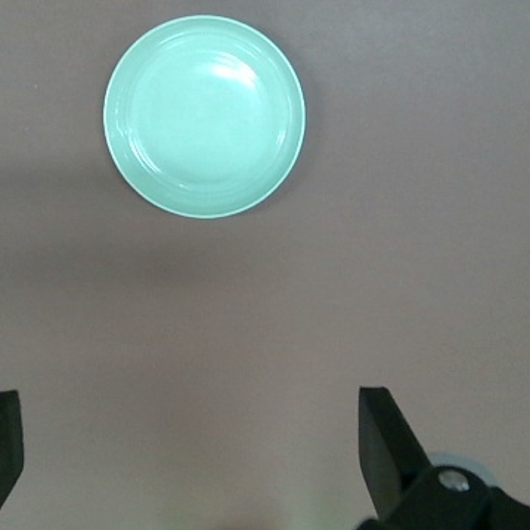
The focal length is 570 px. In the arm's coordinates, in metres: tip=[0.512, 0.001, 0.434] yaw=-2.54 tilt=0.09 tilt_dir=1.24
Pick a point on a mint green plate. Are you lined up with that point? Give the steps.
Mint green plate: at (202, 108)
Where the gripper would land: (242, 178)
Offset right in the picture ≈ -0.040 m
Offset up in the picture ≈ 0.073 m
Picture right, in the arm's axes = (cos(yaw), sin(yaw)) = (cos(-2.54), sin(-2.54)) = (-0.824, -0.566)
Picture up, in the arm's axes = (-sin(yaw), cos(yaw)) = (0.566, -0.824)
Move = offset right · picture right + offset up · picture up = -0.040 · (-0.824, -0.566) + 0.073 · (0.566, -0.824) = (0.074, -0.038) m
Target = tip + move = (0.512, 0.001) + (0.074, -0.038) = (0.586, -0.037) m
Length of the move = √(0.074² + (-0.038)²) = 0.083 m
Lined up (within 0.02 m)? 0.083 ≥ 0.02, so no
